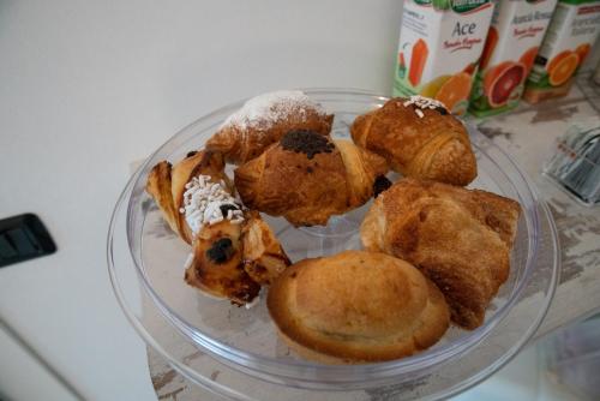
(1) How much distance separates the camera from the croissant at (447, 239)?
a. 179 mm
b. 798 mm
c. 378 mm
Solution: c. 378 mm
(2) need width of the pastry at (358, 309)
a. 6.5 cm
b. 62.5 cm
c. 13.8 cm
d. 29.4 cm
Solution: a. 6.5 cm
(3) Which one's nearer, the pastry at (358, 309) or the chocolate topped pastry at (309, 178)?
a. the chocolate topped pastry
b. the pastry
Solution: b. the pastry
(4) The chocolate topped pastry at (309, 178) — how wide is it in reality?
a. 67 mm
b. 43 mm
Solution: a. 67 mm
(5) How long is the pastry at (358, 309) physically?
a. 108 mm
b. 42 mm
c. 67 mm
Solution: a. 108 mm
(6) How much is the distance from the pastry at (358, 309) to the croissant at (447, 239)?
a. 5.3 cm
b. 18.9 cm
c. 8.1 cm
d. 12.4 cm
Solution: c. 8.1 cm
